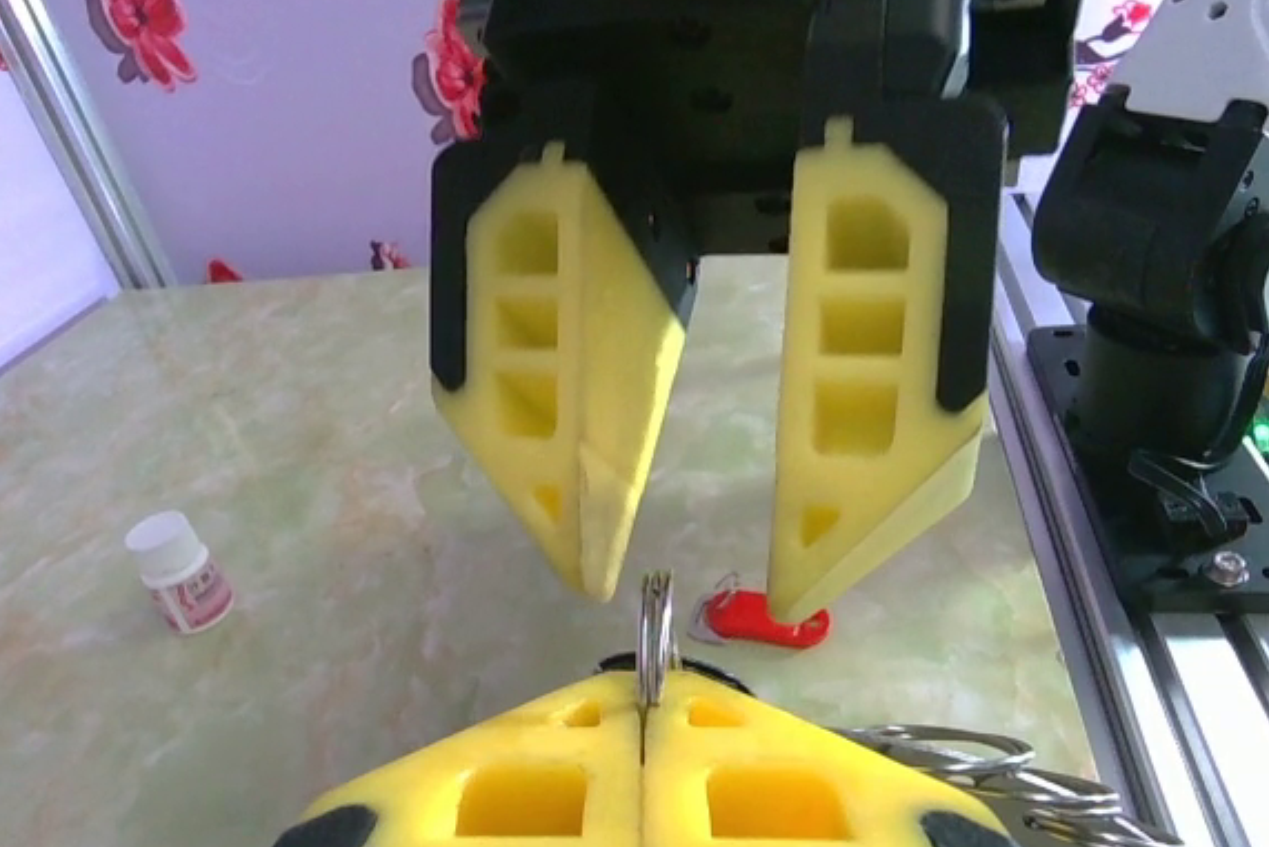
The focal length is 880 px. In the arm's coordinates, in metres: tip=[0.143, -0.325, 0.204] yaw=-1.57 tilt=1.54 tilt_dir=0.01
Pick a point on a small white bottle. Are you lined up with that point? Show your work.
Small white bottle: at (192, 592)
Going straight down, the gripper lands: below the picture
Error right in the picture ≈ -0.232 m
Error up in the picture ≈ 0.211 m
Picture right, in the arm's axes = (cos(yaw), sin(yaw)) = (cos(-1.57), sin(-1.57)) = (0.001, -1.000)
Picture up, in the arm's axes = (-sin(yaw), cos(yaw)) = (1.000, 0.001)
Move = error right × picture right + error up × picture up = -0.232 × (0.001, -1.000) + 0.211 × (1.000, 0.001) = (0.211, 0.232) m
New position = tip + move = (0.143, -0.325) + (0.211, 0.232) = (0.354, -0.093) m
Distance to move = √(0.211² + 0.232²) = 0.314 m
Lined up (within 0.02 m)? 0.314 ≥ 0.02, so no
